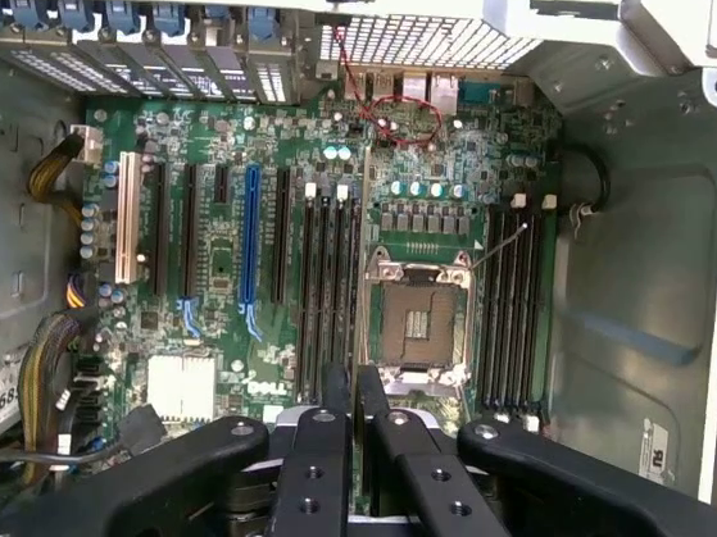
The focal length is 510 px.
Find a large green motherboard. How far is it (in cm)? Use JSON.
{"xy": [305, 242], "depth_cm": 33.7}
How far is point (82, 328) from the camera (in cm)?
27.6
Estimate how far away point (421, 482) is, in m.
0.082
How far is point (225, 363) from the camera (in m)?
0.341
